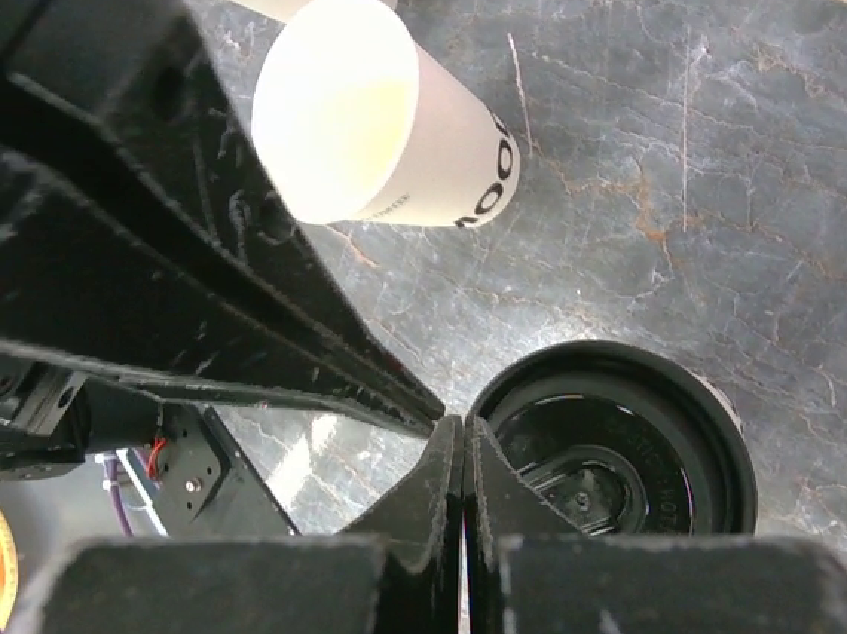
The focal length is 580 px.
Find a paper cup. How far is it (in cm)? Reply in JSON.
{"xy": [367, 132], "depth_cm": 29.8}
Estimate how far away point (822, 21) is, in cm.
23.4
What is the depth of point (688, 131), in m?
0.26
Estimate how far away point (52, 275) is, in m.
0.07
